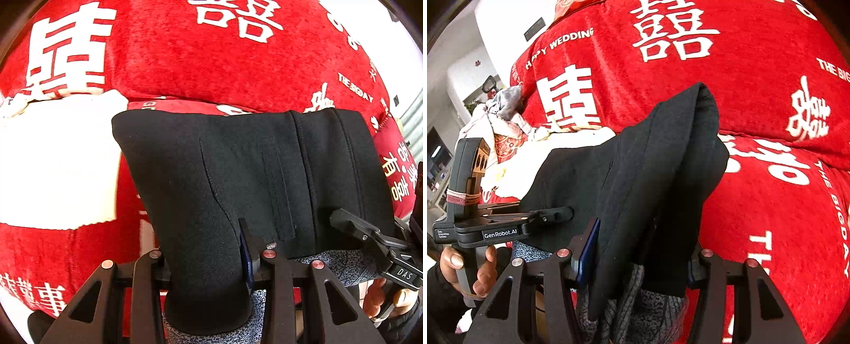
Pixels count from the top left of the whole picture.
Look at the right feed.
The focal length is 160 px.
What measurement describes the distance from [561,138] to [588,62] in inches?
13.45

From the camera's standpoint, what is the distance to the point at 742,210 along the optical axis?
23.4 centimetres

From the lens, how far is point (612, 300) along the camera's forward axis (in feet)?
0.234

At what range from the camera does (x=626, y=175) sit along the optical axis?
0.091 m

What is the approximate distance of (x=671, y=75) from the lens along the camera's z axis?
0.366m

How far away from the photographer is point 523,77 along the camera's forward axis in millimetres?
563

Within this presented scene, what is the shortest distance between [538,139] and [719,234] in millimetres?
786

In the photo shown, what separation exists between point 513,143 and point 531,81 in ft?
1.061

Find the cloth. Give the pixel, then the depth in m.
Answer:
[652, 164], 0.080 m

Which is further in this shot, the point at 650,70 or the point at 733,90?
the point at 650,70

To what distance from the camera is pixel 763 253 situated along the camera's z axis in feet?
0.558

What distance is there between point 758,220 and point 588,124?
636 millimetres

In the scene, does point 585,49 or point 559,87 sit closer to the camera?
point 585,49

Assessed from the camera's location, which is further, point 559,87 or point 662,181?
point 559,87

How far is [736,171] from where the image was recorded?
0.298m

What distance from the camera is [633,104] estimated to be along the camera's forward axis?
47.3 cm

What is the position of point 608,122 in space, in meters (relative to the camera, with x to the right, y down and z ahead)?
(-0.099, -0.213, 0.564)

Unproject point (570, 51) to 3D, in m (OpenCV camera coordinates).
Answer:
(-0.248, -0.497, 0.442)
